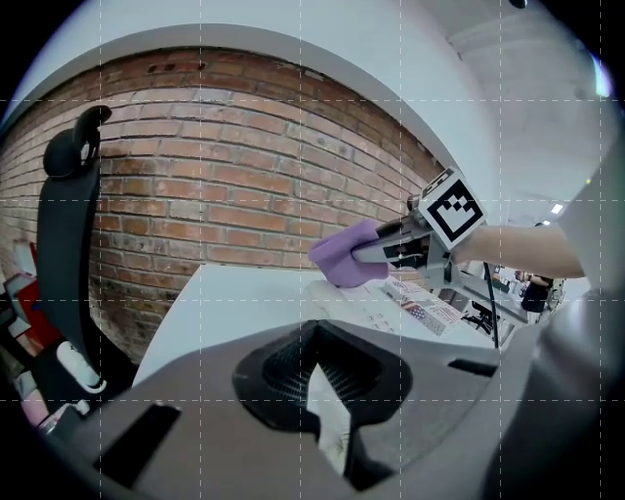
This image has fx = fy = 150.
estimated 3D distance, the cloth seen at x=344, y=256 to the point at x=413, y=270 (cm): 83.9
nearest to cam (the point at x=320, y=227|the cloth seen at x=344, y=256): cloth seen at x=344, y=256
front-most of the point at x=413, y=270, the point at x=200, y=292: point at x=200, y=292
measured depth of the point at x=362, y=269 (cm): 25.5
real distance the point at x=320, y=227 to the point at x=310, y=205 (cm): 8.4
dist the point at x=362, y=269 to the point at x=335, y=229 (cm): 30.3
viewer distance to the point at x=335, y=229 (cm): 53.8
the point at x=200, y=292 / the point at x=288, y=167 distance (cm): 41.2
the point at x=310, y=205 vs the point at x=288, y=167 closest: point at x=288, y=167
